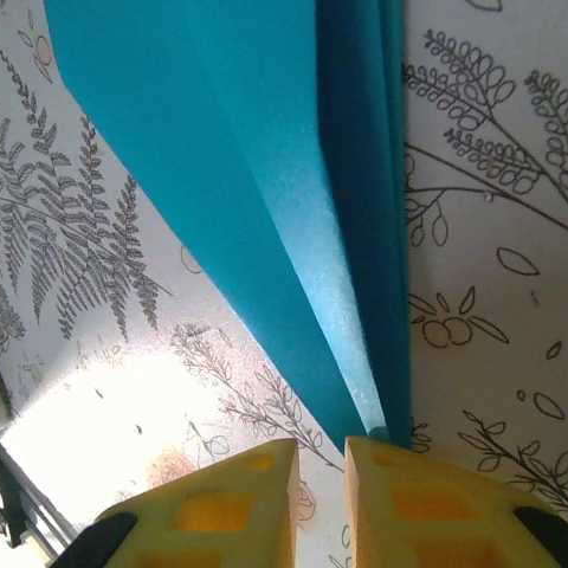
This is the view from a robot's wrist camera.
remaining stroke from the gripper tips to the paper seen at column 243, row 142:
0.022 meters
the paper seen at column 243, row 142 left-right relation to gripper:
left
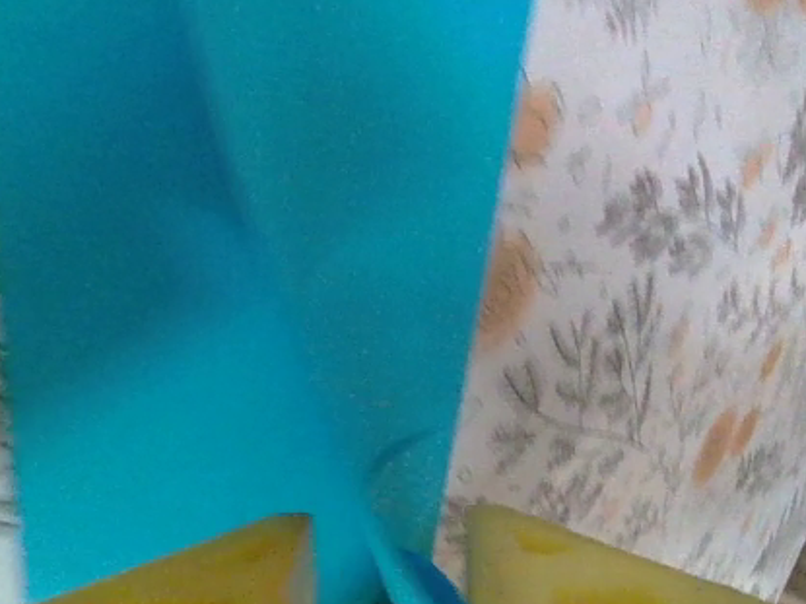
remaining stroke from the gripper tips to the paper seen at column 235, row 191:
0.036 meters
the paper seen at column 235, row 191 left-right relation to gripper:
left
